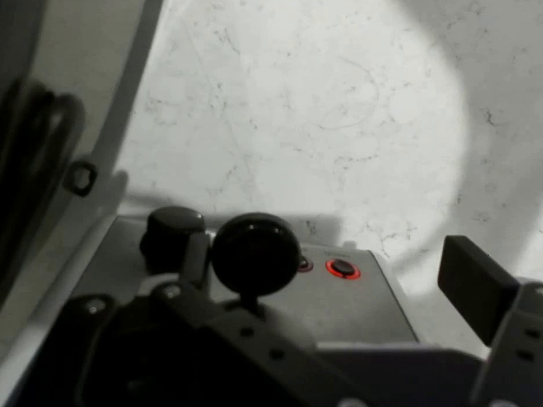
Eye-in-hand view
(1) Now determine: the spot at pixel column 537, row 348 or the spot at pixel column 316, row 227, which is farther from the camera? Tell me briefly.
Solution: The spot at pixel column 316, row 227 is deeper.
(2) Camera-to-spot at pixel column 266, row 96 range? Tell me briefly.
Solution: The depth is 23 centimetres.
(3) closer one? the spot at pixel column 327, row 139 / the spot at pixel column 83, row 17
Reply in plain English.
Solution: The spot at pixel column 83, row 17, by the look of it.
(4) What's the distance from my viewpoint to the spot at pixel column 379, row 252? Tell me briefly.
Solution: About 27 centimetres.
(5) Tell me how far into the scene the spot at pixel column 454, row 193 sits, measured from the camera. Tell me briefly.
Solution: Roughly 26 centimetres.
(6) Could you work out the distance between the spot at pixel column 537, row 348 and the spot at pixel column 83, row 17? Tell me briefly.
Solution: Roughly 13 centimetres in a straight line.
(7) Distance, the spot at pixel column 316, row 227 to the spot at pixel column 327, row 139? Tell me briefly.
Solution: Estimated: 5 centimetres.
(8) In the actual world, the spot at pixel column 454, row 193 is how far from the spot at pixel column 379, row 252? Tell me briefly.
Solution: Close to 6 centimetres.
